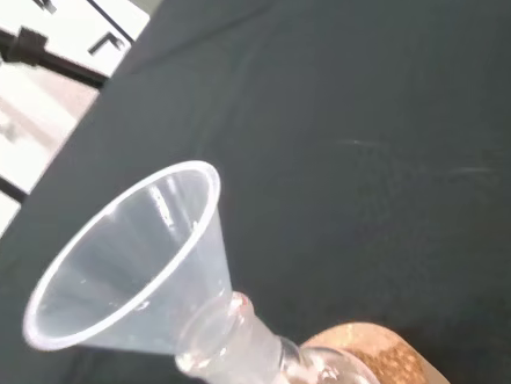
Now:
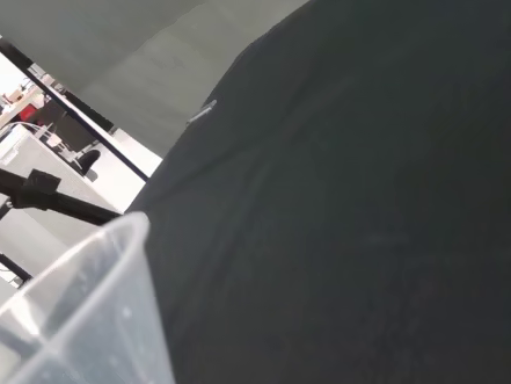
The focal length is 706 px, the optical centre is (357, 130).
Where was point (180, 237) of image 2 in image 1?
[171, 108]
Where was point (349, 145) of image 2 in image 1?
[332, 44]
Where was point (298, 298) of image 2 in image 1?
[286, 183]
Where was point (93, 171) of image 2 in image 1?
[51, 3]
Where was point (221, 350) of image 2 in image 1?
hidden
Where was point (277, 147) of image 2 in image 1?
[263, 33]
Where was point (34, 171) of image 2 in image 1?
[23, 29]
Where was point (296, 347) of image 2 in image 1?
[285, 225]
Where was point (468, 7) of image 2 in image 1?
out of view
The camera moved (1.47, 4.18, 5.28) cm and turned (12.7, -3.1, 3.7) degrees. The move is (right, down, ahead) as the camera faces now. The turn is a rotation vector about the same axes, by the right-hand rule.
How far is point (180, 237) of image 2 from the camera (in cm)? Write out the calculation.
Match in image 1: (171, 108)
Lens distortion: small
Without the rotation = (171, 108) rotated by (-12.7, 3.1, -3.7) degrees = (212, 276)
Parallax in y = 276 - 237 = 39 px
Pixels from centre = 276 - 130 = 146 px
Depth = (focal length * move down - pixels from centre * move ahead) / parallax = (706 * 4.18 - 146 * 5.28) / 39 = (2951.08 - 770.88) / 39 = 2180.2 / 39 = 55.9 cm
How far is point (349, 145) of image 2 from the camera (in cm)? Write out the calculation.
Match in image 1: (332, 44)
Lens distortion: small
Without the rotation = (332, 44) rotated by (-12.7, 3.1, -3.7) degrees = (370, 202)
Parallax in y = 202 - 145 = 57 px
Pixels from centre = 202 - 130 = 72 px
Depth = (focal length * move down - pixels from centre * move ahead) / parallax = (706 * 4.18 - 72 * 5.28) / 57 = (2951.08 - 380.16) / 57 = 2570.92 / 57 = 45.1 cm
